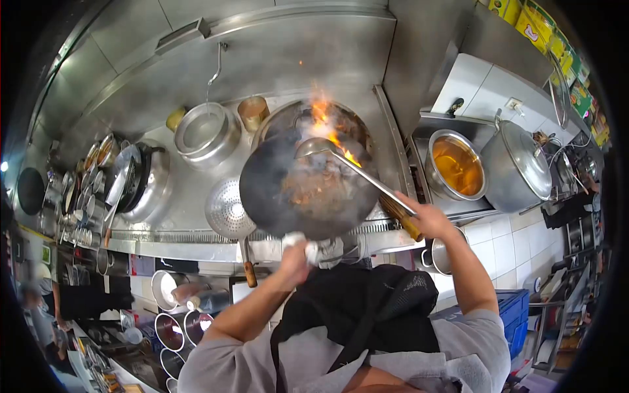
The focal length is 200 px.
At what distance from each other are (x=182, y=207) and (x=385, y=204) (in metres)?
0.983

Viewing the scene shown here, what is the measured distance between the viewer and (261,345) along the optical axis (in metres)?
0.222

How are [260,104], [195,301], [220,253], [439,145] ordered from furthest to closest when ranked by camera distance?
[260,104], [220,253], [439,145], [195,301]

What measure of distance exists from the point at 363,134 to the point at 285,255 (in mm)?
612

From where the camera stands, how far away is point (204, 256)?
754 millimetres

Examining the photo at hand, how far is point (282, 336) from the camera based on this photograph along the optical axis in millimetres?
243

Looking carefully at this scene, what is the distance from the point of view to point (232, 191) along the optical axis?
822 mm

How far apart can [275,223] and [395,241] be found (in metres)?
0.460

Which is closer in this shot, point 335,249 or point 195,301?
point 195,301

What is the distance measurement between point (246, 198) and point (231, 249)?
0.281m

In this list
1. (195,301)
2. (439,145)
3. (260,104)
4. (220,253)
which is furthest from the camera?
(260,104)

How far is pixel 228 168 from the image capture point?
0.961 meters

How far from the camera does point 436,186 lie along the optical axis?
64.3cm

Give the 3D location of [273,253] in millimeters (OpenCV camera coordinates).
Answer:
(-138, 202, 726)

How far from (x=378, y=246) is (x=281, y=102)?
0.887m

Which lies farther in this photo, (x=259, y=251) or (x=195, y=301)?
(x=259, y=251)

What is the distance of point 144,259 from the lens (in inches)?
55.07

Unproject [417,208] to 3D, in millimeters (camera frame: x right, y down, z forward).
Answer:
(268, 24, 450)

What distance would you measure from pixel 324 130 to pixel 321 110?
3.63 inches

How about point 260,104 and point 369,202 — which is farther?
point 260,104

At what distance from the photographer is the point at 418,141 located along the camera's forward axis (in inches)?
30.94

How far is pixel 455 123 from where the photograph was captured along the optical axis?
713mm

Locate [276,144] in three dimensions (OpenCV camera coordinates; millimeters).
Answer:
(-125, -202, 717)
